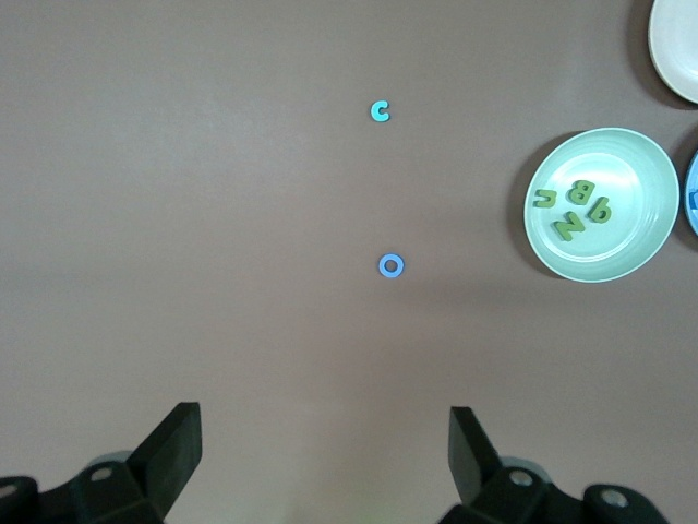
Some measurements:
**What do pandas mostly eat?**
Mostly bamboo

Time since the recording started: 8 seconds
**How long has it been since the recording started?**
It has been 8 seconds since the recording started.

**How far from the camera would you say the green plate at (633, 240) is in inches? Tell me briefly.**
22.2 inches.

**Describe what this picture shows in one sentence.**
A robot's two black gripper fingers reach over a plain grey-brown surface with small blue letter-like pieces on it, next to a pale green plate holding green characters and parts of other dishes at the right edge.

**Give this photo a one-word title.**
Sorting

